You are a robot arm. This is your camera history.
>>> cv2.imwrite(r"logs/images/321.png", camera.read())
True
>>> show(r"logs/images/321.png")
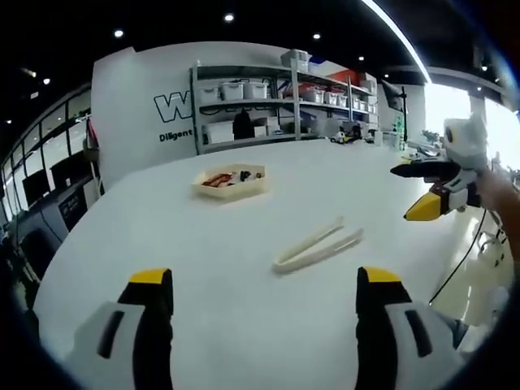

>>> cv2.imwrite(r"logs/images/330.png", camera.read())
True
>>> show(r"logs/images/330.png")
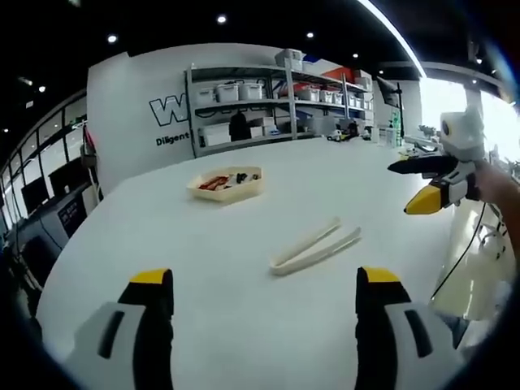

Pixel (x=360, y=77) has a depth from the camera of 324 centimeters.
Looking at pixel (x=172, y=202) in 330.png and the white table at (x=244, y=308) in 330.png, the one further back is pixel (x=172, y=202) in 330.png.
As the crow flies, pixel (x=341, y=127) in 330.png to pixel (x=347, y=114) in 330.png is 60 centimeters.
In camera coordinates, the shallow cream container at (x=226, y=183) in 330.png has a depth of 44 centimeters.
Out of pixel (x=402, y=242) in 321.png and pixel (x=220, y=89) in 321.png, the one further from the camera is pixel (x=220, y=89) in 321.png.
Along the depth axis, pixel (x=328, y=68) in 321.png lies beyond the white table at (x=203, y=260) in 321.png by 274 centimeters.
